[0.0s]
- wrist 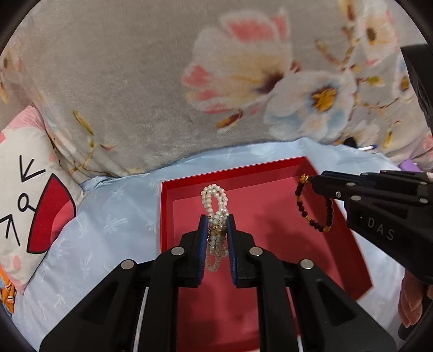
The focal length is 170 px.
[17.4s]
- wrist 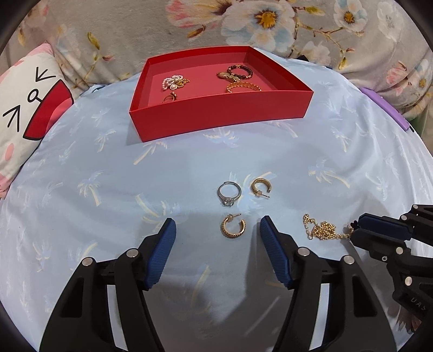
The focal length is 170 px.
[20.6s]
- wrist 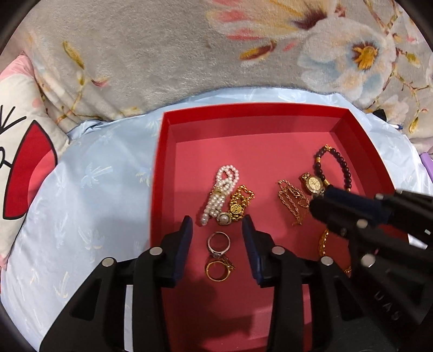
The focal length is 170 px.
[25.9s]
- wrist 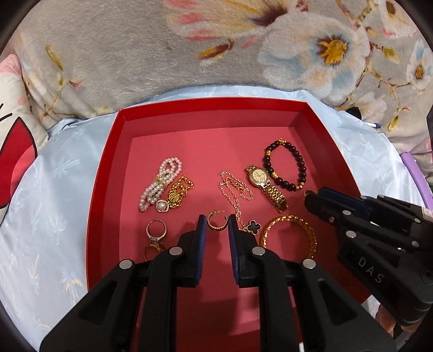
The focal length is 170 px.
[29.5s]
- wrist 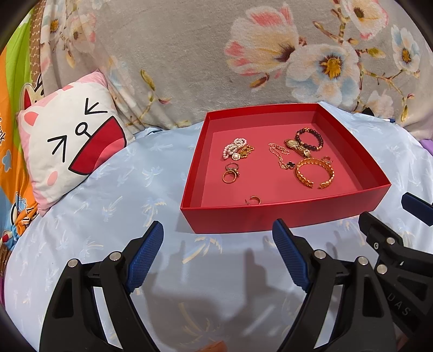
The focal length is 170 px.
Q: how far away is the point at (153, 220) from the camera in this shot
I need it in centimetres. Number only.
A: 20.7
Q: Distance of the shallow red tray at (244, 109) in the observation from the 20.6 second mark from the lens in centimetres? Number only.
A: 16.9
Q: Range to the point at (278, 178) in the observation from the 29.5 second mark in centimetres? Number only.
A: 22.3
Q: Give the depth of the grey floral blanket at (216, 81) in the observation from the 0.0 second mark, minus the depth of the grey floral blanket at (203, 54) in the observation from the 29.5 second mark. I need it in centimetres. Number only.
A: -8.5
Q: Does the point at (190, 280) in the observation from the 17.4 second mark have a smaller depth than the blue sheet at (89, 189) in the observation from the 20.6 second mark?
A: yes
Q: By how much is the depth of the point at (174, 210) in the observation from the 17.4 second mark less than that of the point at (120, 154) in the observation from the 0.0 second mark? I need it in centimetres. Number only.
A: 18.3
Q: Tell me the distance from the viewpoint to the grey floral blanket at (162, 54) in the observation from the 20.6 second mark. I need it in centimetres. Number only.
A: 18.4
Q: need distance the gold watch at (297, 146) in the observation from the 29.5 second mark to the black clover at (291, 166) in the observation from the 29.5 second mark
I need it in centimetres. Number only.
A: 5.2
